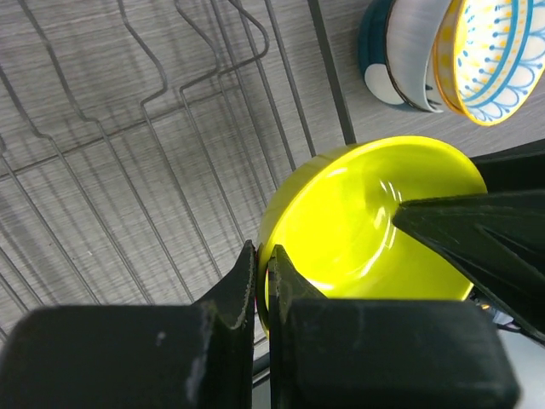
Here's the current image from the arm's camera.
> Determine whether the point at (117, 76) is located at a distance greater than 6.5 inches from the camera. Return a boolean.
true
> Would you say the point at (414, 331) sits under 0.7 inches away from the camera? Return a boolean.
false
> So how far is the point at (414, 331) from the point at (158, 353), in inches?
1.0 inches
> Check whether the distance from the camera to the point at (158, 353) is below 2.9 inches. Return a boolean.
true
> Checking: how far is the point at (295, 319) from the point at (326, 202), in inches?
5.6 inches
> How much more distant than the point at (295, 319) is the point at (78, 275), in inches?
8.6 inches
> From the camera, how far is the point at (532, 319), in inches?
5.5 inches
